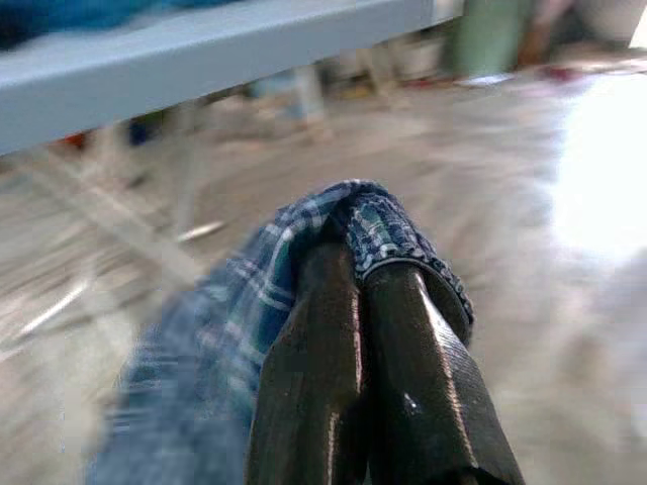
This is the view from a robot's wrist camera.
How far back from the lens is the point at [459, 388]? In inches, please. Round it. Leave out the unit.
2
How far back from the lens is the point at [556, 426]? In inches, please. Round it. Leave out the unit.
32
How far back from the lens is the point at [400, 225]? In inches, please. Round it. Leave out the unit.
4
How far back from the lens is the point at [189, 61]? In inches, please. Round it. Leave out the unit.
13
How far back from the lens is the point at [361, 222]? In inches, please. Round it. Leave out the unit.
4
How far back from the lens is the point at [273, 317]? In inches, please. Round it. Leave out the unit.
4
